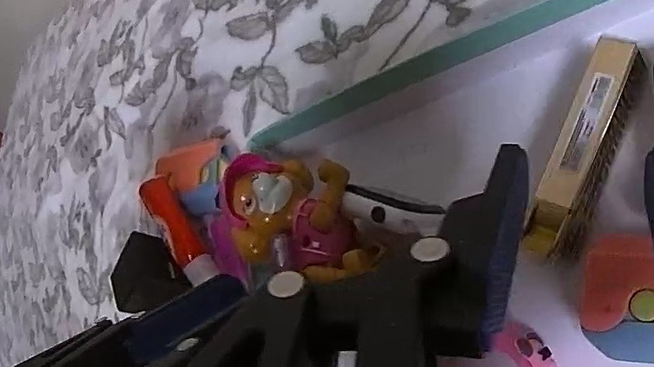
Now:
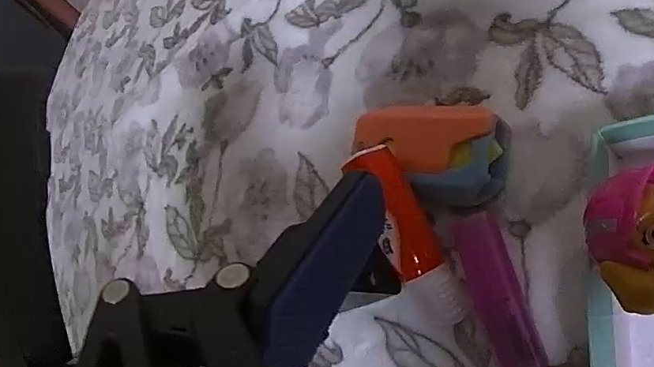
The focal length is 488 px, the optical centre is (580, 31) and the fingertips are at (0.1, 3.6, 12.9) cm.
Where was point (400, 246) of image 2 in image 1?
[174, 245]
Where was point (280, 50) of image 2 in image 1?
[126, 127]
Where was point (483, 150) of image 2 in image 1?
[215, 168]
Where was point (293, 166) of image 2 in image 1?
[137, 210]
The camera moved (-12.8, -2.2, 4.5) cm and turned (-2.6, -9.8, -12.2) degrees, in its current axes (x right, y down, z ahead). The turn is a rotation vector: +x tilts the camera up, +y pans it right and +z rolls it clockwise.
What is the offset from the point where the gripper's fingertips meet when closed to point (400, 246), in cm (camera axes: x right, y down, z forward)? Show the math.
Match in image 1: (174, 245)
Lens distortion: too large to triangulate
Estimated depth ≈ 15.7 cm
Right of the camera ≈ -6.6 cm
Down from the camera ≈ 7.9 cm
From the fingertips = (right, down, depth) - fingertips = (-6.6, 7.9, 15.7) - (0.1, 3.6, 12.9) = (-6.7, 4.3, 2.8) cm
Between the fingers? no
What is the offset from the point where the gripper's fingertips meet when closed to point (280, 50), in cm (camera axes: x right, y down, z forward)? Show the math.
Match in image 1: (126, 127)
Lens distortion: too large to triangulate
Estimated depth ≈ 26.5 cm
Right of the camera ≈ -18.9 cm
Down from the camera ≈ 1.2 cm
From the fingertips = (right, down, depth) - fingertips = (-18.9, 1.2, 26.5) - (0.1, 3.6, 12.9) = (-19.0, -2.4, 13.6) cm
Between the fingers? no
